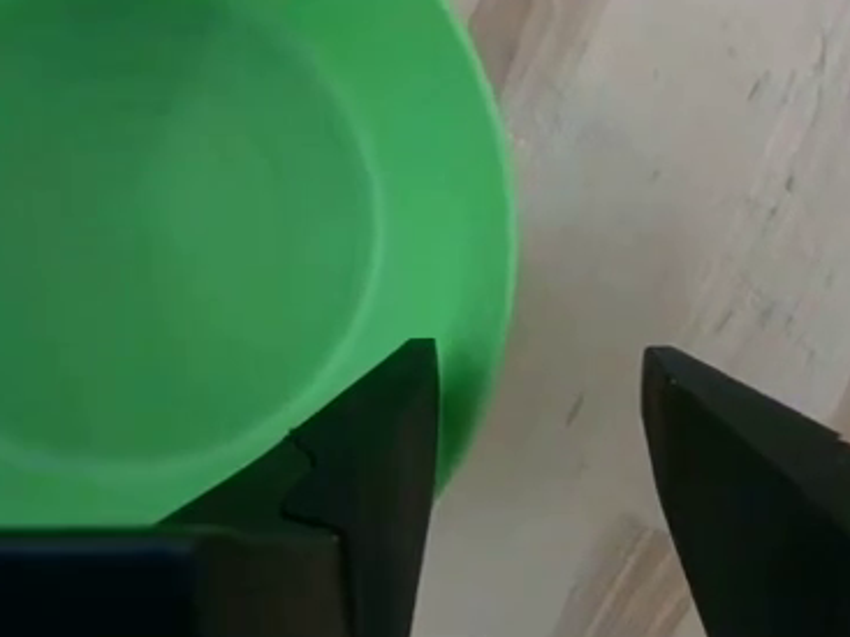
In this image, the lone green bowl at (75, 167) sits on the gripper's left.
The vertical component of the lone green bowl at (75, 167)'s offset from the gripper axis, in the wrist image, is 0.9 inches up.
